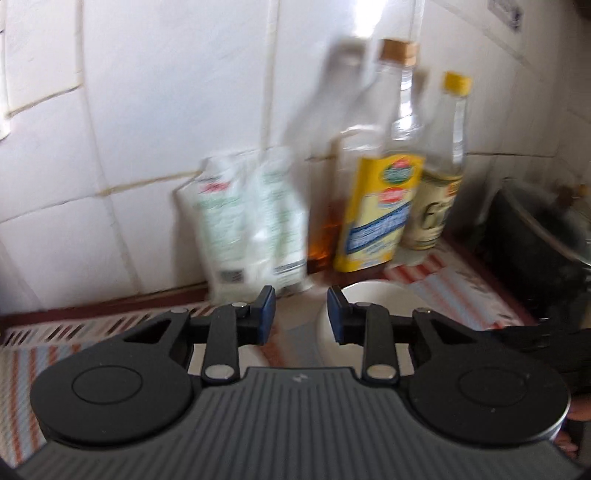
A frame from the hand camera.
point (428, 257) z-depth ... 37.0 centimetres
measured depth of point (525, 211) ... 30.2 centimetres
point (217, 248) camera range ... 23.7 centimetres
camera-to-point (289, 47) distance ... 19.1 centimetres
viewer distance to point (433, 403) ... 4.5 centimetres
